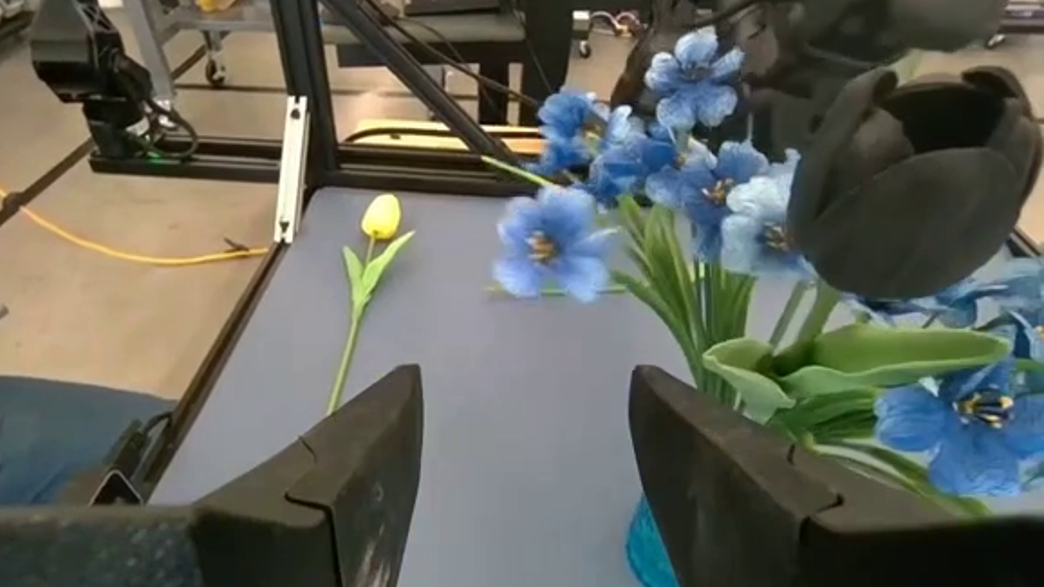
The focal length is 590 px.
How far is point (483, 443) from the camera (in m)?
0.420
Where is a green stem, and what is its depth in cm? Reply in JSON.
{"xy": [354, 316], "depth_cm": 51.0}
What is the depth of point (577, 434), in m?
0.428
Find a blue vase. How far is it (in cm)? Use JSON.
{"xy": [649, 560], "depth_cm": 33.8}
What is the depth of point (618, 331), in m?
0.506
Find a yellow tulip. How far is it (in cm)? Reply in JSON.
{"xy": [383, 212], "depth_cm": 58.4}
